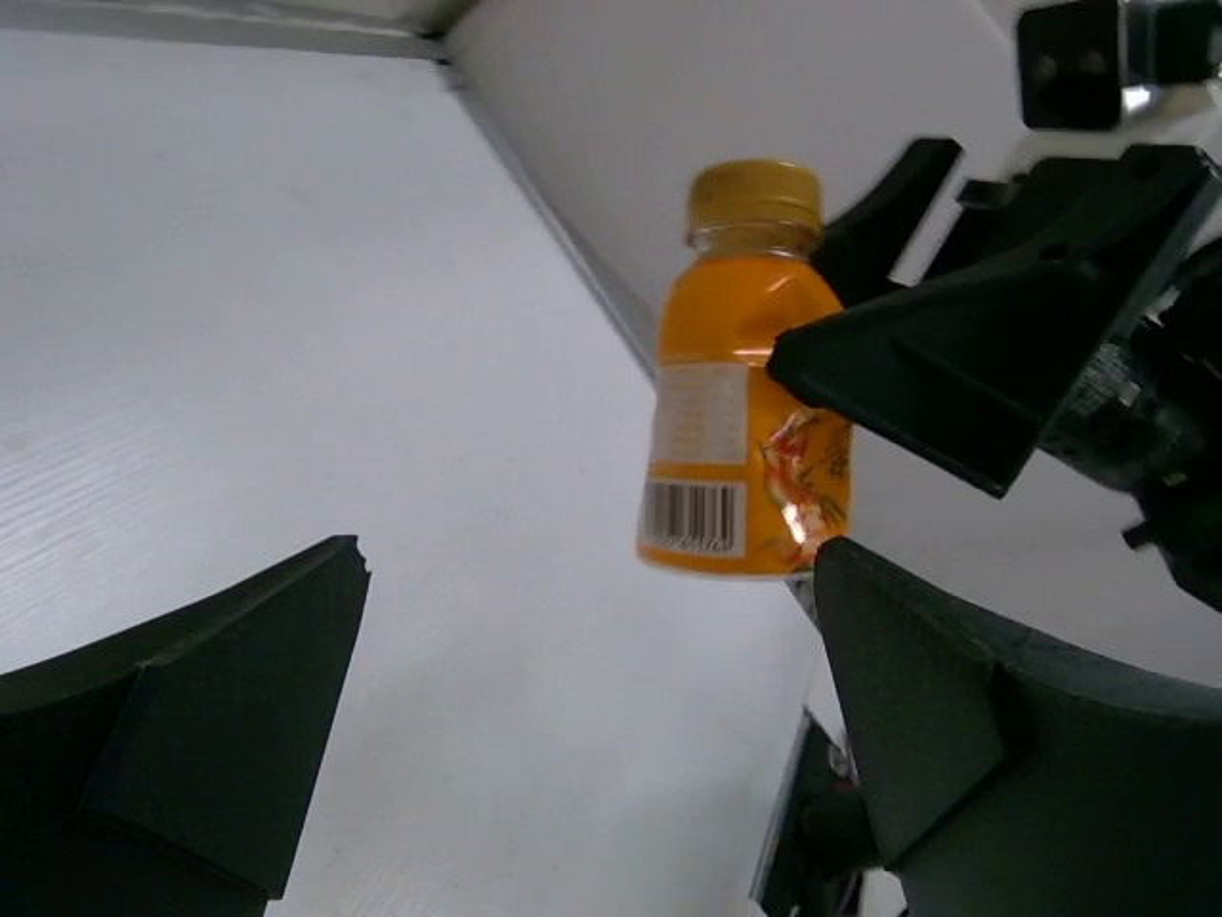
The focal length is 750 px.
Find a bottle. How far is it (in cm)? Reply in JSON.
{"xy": [749, 467], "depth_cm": 19.7}
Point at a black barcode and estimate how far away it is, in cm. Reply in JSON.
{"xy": [690, 516], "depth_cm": 20.2}
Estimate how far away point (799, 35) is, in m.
0.670
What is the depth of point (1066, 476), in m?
0.730
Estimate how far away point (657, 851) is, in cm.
48.2
